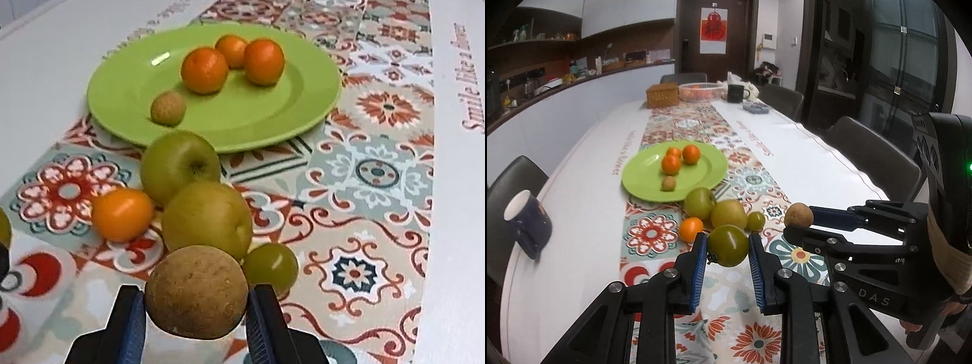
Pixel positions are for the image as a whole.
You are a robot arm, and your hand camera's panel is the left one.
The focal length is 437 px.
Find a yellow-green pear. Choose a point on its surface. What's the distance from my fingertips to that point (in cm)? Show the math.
Where the fingertips would meet: pixel (199, 301), depth ≈ 12.9 cm
Yellow-green pear: pixel (209, 218), depth ≈ 22.0 cm
Ahead = object depth - fingertip depth = 22.0 - 12.9 = 9.1 cm
Right of the fingertips ≈ 0.6 cm
Down from the fingertips ≈ -1.8 cm
Distance = √(ahead² + right² + down²) = √(9.1² + 0.6² + (-1.8)²) = 9.3 cm
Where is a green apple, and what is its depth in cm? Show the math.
Pixel: (180, 166)
Edges: (141, 182), (212, 147)
Size in pixels = √((212 - 141)² + (182 - 147)²) = 79 px
Physical size ≈ 4.8 cm
Depth = focal length × physical size / size in pixels = 437 × 4.8 / 79 = 26.6 cm
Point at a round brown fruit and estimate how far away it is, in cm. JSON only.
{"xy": [197, 293], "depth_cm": 11.1}
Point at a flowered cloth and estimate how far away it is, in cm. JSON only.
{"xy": [366, 175], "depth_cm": 29.4}
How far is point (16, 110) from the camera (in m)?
0.406
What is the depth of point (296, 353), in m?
0.090
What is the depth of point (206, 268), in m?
0.114
